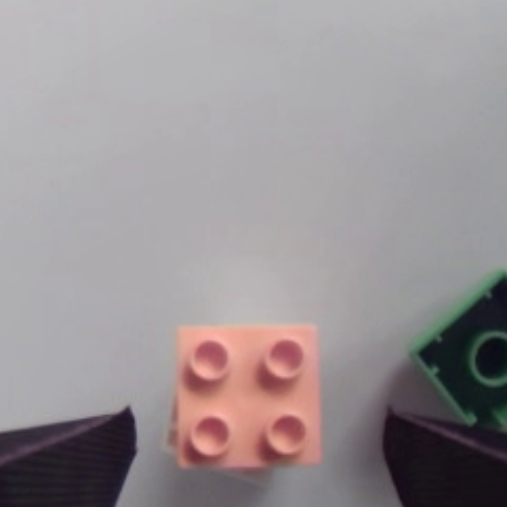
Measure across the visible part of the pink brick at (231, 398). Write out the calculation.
Real size ≈ 3.1 cm
Edge pixels: (175, 398), (320, 398)
Size in the image = 320 − 175 = 145 px
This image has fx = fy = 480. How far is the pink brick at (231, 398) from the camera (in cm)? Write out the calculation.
Depth = focal length × real size / size in the image = 480 × 3.1 / 145 = 10.3 cm
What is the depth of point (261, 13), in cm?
14.1
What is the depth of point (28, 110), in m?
0.169
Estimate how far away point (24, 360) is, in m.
0.169
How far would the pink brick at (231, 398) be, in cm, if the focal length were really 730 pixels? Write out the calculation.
Depth = focal length × real size / size in the image = 730 × 3.1 / 145 = 15.6 cm
